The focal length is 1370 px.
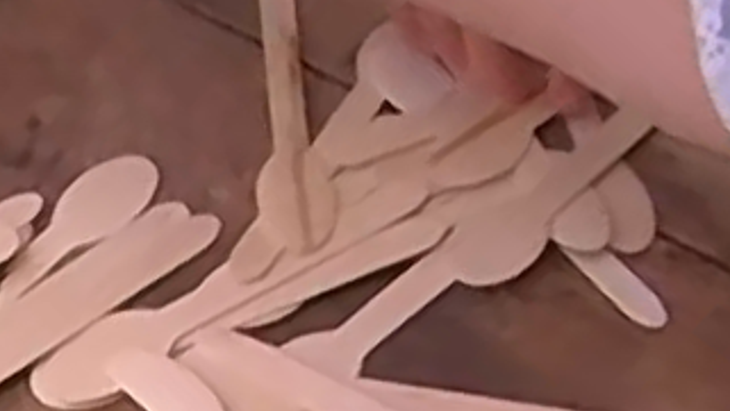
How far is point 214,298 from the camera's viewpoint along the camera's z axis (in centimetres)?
48.0

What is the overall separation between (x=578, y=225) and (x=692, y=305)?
4.9 centimetres

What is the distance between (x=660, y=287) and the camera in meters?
0.518

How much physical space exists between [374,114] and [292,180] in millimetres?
53

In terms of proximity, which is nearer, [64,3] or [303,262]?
[303,262]

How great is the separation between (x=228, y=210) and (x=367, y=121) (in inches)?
2.72

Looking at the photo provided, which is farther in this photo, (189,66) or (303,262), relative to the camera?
(189,66)

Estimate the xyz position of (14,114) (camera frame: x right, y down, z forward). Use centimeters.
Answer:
(-13.8, -3.6, 52.8)

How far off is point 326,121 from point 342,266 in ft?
0.249

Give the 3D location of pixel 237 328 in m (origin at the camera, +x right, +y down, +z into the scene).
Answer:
(-0.044, 0.043, 0.475)

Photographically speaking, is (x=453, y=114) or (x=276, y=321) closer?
(x=276, y=321)

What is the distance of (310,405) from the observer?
1.514 ft

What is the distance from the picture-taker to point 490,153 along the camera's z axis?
0.534 meters

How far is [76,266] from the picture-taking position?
1.590ft

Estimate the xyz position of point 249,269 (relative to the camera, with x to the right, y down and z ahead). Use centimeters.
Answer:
(-4.2, 2.3, 48.8)

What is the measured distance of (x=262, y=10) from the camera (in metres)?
0.581

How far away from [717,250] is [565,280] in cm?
6.2

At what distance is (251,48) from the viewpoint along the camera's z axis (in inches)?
22.37

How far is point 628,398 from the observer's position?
1.590ft

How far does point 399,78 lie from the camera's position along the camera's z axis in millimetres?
561

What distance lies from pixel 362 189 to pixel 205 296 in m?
0.076
